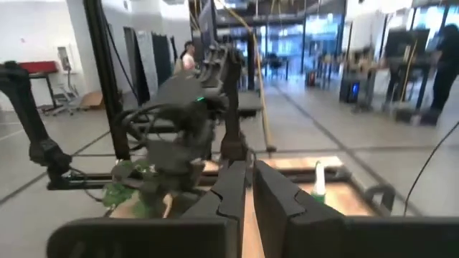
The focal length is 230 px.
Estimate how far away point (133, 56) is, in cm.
499.8
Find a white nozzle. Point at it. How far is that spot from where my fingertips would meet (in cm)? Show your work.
Where the fingertips would meet: at (249, 170), depth ≈ 10.9 cm
White nozzle: at (319, 186), depth ≈ 51.0 cm
Ahead = object depth - fingertip depth = 51.0 - 10.9 = 40.1 cm
Right of the fingertips ≈ 19.2 cm
Down from the fingertips ≈ 10.5 cm
Total distance = √(ahead² + right² + down²) = √(40.1² + 19.2² + 10.5²) = 45.7 cm
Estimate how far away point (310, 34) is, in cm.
552.4
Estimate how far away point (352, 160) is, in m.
2.63
